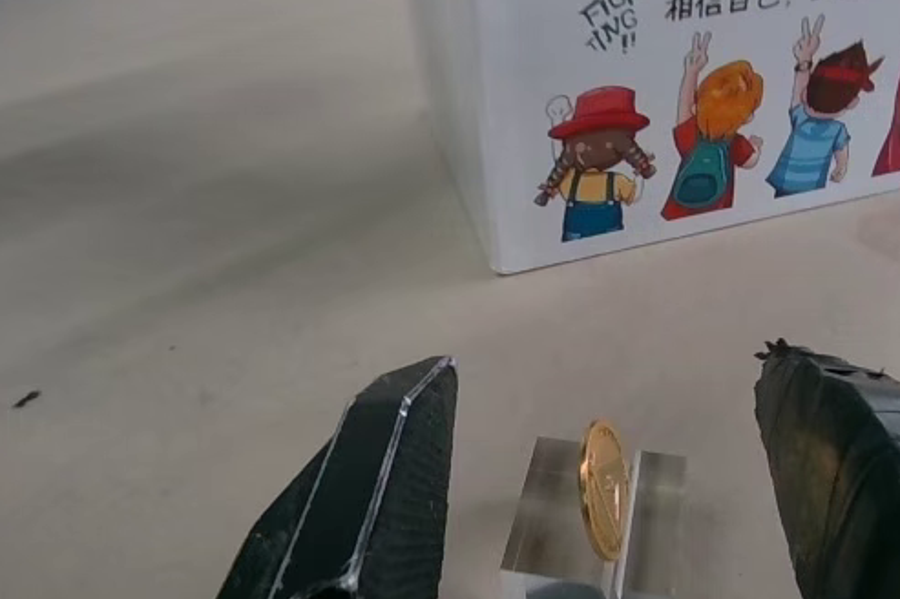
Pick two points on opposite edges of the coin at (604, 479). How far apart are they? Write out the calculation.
Physical span ≈ 2.4 cm
Opposite edges: (604, 422), (604, 557)
Span in pixels = 557 - 422 = 135 px
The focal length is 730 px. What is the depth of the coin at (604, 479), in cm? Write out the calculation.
Distance from the camera = focal length × physical span / span in pixels = 730 × 2.4 / 135 = 13.0 cm
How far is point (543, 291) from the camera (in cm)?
21.1
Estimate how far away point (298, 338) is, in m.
0.20
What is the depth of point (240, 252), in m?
0.23
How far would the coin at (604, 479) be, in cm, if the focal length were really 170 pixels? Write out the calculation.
Distance from the camera = focal length × physical span / span in pixels = 170 × 2.4 / 135 = 3.0 cm
